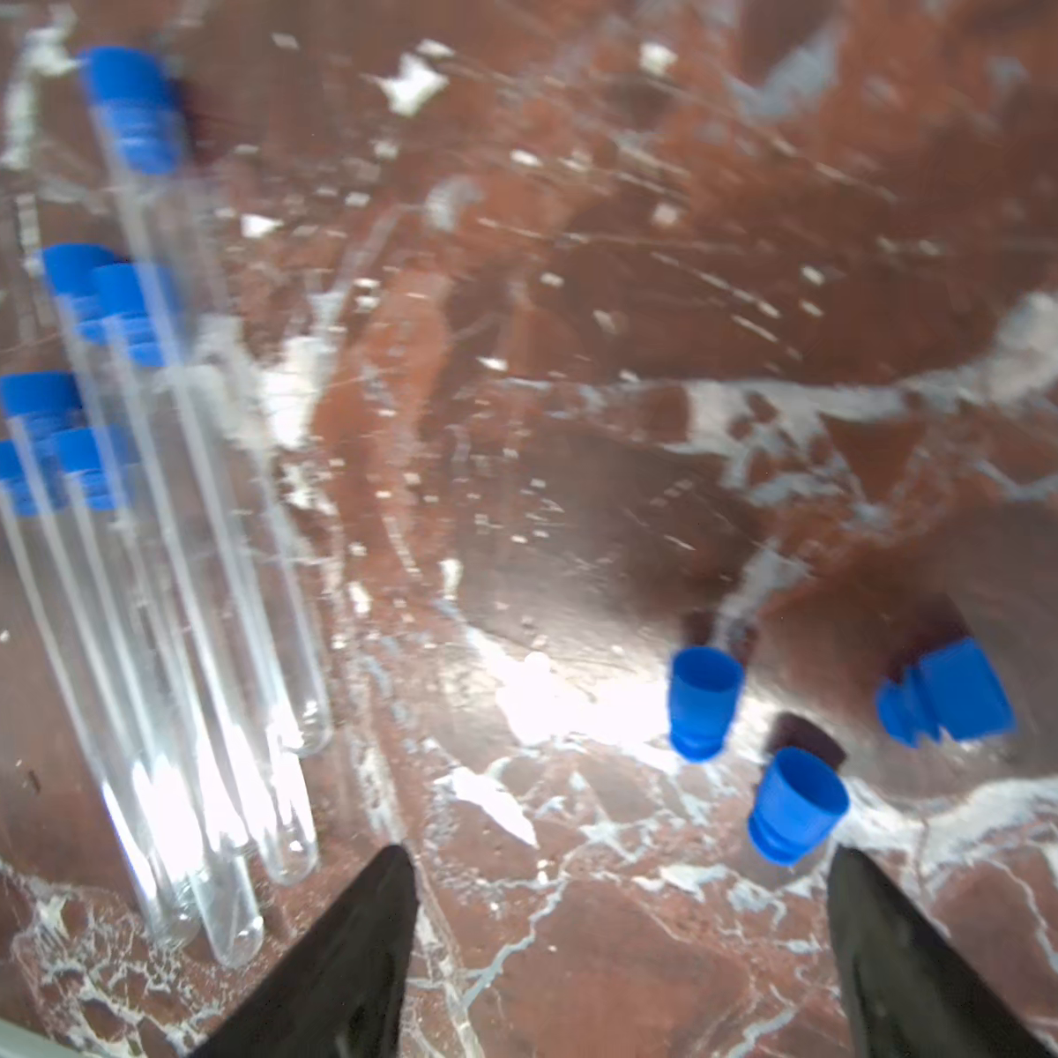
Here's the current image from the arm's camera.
Tell me how long the blue stopper at [803, 795] is, end to end. Tell me briefly.
23 millimetres or so.

